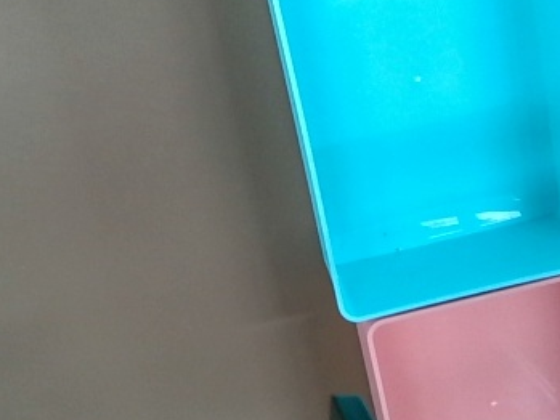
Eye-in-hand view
> Could you estimate how far the spot at pixel (430, 175) is from the camera? Reply in plain English.
Looks like 0.579 meters.
> depth from camera for the spot at pixel (185, 287)
Reply in plain English.
0.573 meters from the camera.
> The spot at pixel (47, 238) — depth? Reply in plain English.
The camera is 0.545 meters from the spot at pixel (47, 238).
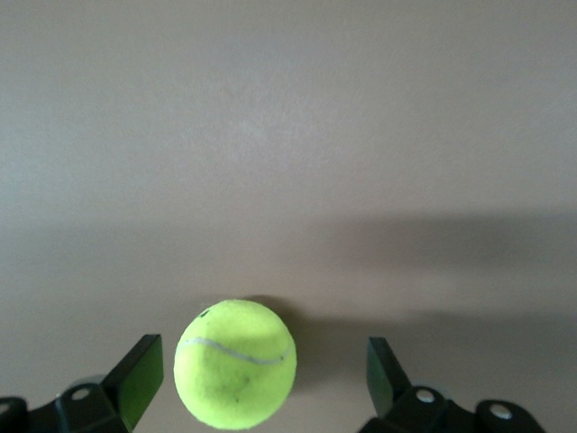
> Could you estimate how far the spot at pixel (436, 264) is from the camera? Reply in plain English.
Looks like 0.194 meters.
> depth from camera for the spot at pixel (378, 350)
Reply in plain English.
0.133 meters from the camera.
> The spot at pixel (398, 291) — depth? Reply in plain English.
The camera is 0.199 meters from the spot at pixel (398, 291).
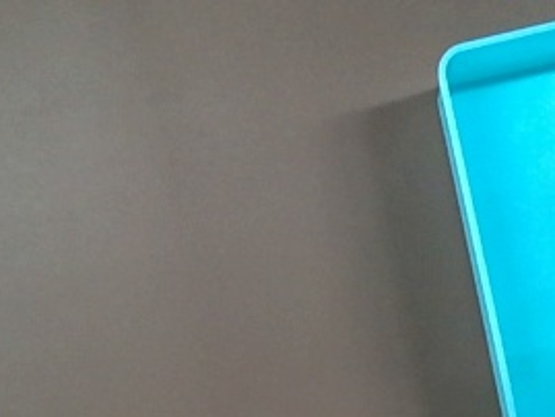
> Could you estimate how far the spot at pixel (510, 56) is from the camera? Reply in plain English.
Looks like 0.463 meters.
> depth from camera for the spot at pixel (337, 360)
Reply in plain English.
0.534 meters from the camera.
> The spot at pixel (199, 164) — depth? Reply in plain English.
The camera is 0.541 meters from the spot at pixel (199, 164).
